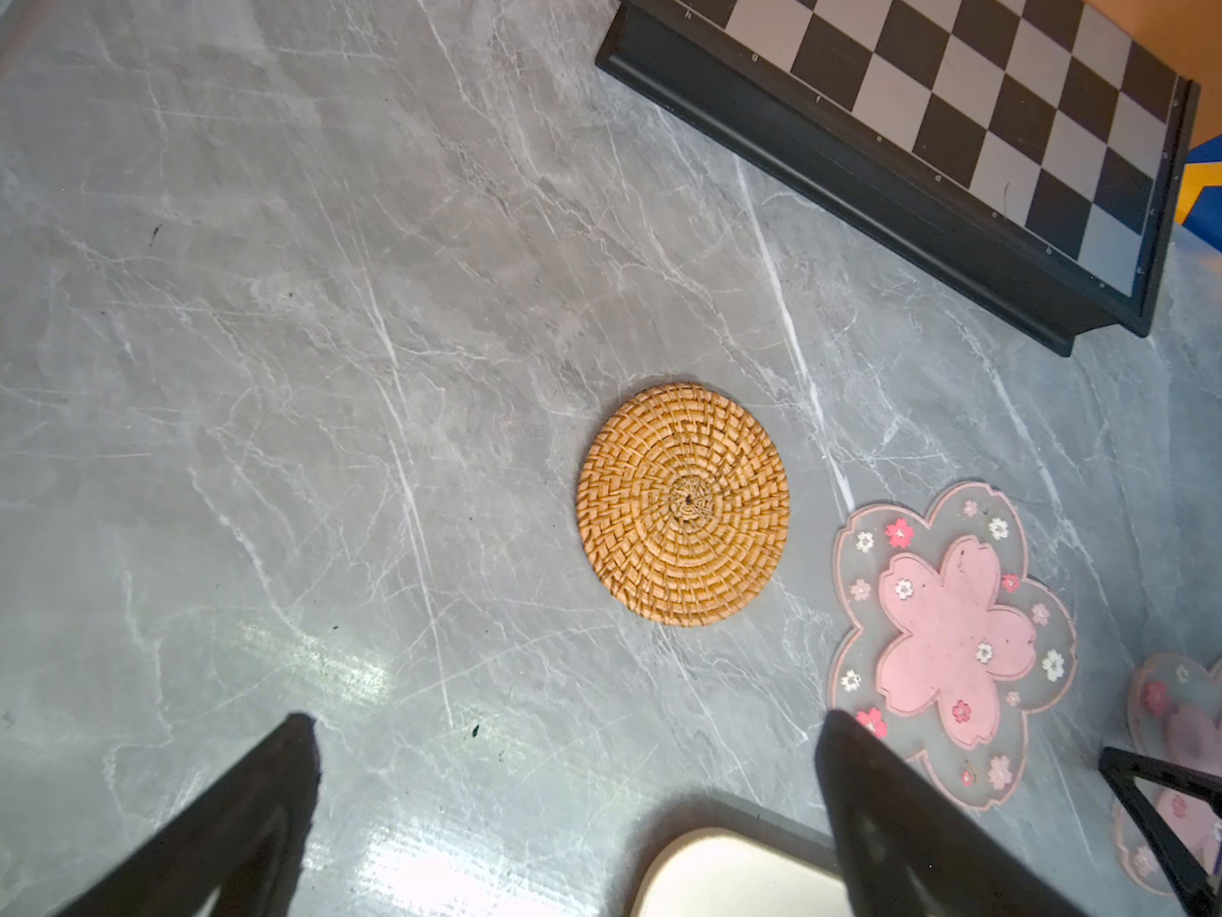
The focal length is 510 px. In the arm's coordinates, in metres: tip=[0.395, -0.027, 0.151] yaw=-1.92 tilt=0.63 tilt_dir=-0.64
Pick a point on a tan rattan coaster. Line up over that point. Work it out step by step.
Tan rattan coaster: at (681, 488)
Spot straight below the gripper: (499, 617)
Offset right in the image ≈ 0.086 m
Offset up in the image ≈ 0.054 m
Image right, in the arm's axes = (cos(yaw), sin(yaw)) = (cos(-1.92), sin(-1.92)) = (-0.342, -0.940)
Image up, in the arm's axes = (-sin(yaw), cos(yaw)) = (0.940, -0.342)
Move = offset right × image right + offset up × image up = 0.086 × (-0.342, -0.940) + 0.054 × (0.940, -0.342) = (0.021, -0.099) m
New position = tip + move = (0.395, -0.027) + (0.021, -0.099) = (0.416, -0.126) m
Length of the move = √(0.021² + (-0.099)²) = 0.101 m
Already lined up (within 0.02 m)? 0.101 ≥ 0.02, so no
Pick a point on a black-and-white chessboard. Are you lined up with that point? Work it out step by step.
Black-and-white chessboard: at (1012, 90)
Spot straight below the gripper: (499, 617)
Offset right in the image ≈ 0.260 m
Offset up in the image ≈ 0.247 m
Image right, in the arm's axes = (cos(yaw), sin(yaw)) = (cos(-1.92), sin(-1.92)) = (-0.342, -0.940)
Image up, in the arm's axes = (-sin(yaw), cos(yaw)) = (0.940, -0.342)
Move = offset right × image right + offset up × image up = 0.260 × (-0.342, -0.940) + 0.247 × (0.940, -0.342) = (0.143, -0.329) m
New position = tip + move = (0.395, -0.027) + (0.143, -0.329) = (0.538, -0.356) m
Length of the move = √(0.143² + (-0.329)²) = 0.359 m
Lined up (within 0.02 m)? 0.359 ≥ 0.02, so no
